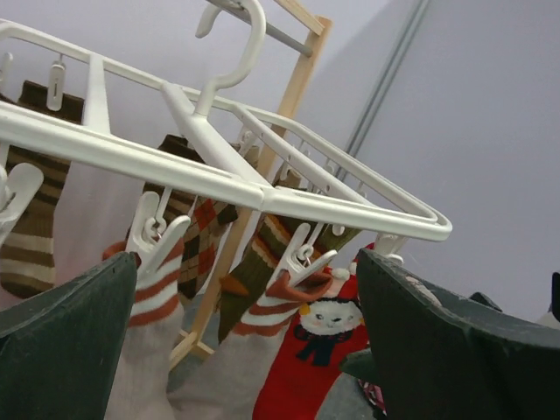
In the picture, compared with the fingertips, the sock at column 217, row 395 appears lower.
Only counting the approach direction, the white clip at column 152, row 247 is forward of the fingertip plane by 43 millimeters.
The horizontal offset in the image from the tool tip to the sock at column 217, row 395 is 23 millimeters to the left.
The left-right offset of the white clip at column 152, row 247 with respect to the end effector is 54 millimeters to the left.
